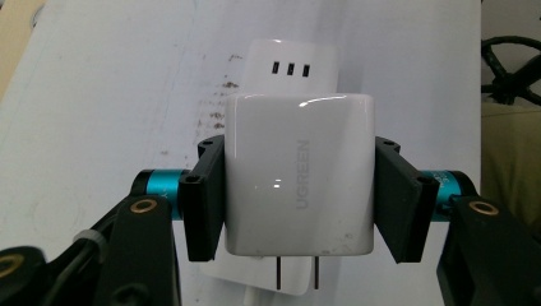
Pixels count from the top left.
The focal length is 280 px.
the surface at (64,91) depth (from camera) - 31.0 centimeters
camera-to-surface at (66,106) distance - 30.5 centimeters
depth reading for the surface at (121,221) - 6.5 centimeters
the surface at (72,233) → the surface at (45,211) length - 4.1 centimeters
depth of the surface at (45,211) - 27.5 centimeters
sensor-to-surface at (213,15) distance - 31.3 centimeters
